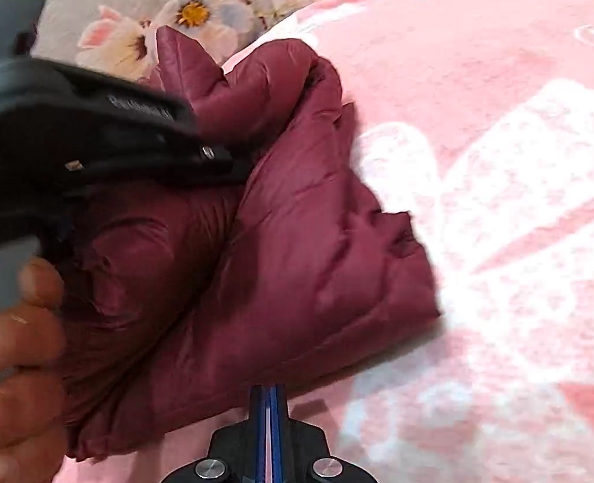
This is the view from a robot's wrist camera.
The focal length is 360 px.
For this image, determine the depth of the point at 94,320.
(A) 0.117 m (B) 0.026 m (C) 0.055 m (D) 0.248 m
(A)
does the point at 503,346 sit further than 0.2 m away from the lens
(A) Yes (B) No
(B)
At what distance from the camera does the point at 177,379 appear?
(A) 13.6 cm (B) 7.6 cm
(A)
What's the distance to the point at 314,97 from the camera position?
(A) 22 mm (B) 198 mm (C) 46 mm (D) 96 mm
(B)
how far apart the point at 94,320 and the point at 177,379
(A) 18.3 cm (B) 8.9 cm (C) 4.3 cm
(C)
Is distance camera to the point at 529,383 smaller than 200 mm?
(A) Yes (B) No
(A)
